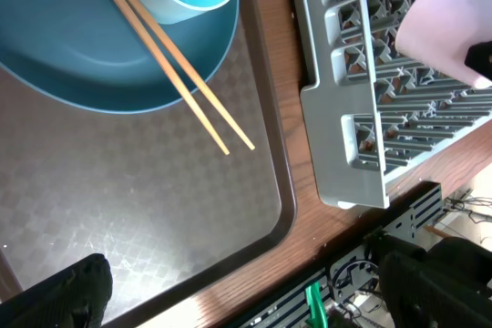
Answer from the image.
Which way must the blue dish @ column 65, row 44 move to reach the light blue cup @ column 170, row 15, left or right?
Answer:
Right.
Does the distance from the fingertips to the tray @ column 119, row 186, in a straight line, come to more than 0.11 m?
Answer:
Yes.
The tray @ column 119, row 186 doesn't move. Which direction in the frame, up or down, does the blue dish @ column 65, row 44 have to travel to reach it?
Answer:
Down.
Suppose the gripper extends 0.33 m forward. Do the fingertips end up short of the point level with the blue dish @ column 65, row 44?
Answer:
No.
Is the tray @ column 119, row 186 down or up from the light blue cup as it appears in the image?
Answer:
Down.
